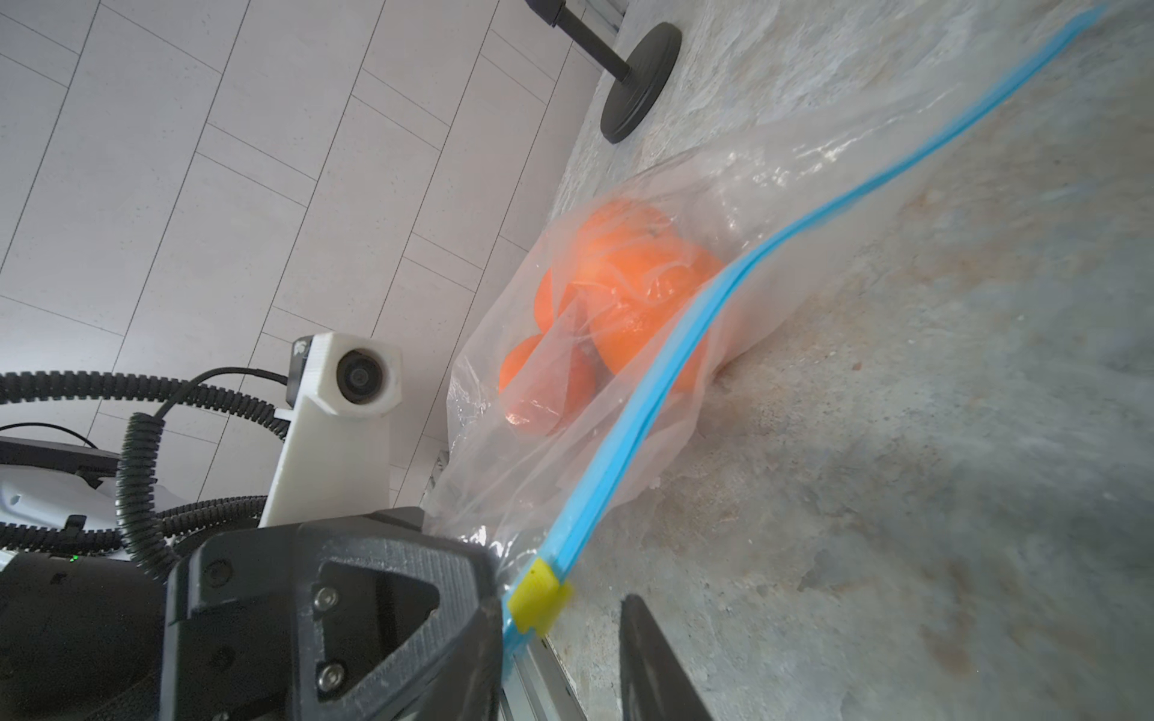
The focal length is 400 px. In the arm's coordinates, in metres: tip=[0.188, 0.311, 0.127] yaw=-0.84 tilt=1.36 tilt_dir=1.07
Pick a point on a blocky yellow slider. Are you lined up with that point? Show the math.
Blocky yellow slider: pixel (538, 599)
Where the gripper would land if lowered vertically: (562, 611)
Error right in the picture: about 0.004 m
Error up in the picture: about 0.000 m
Picture right, in the arm's axes = (cos(yaw), sin(yaw)) = (cos(-0.84), sin(-0.84)) = (0.667, -0.745)
Picture up, in the arm's axes = (-sin(yaw), cos(yaw)) = (0.745, 0.667)
Move = error right * picture right + error up * picture up = 0.004 * (0.667, -0.745) + 0.000 * (0.745, 0.667) = (0.003, -0.003) m
Goal = tip + move = (0.188, 0.311) + (0.003, -0.003) = (0.191, 0.308) m
Length of the move = sqrt(0.003^2 + (-0.003)^2) = 0.004 m
Lined up (within 0.02 m)? 0.004 < 0.02, so yes
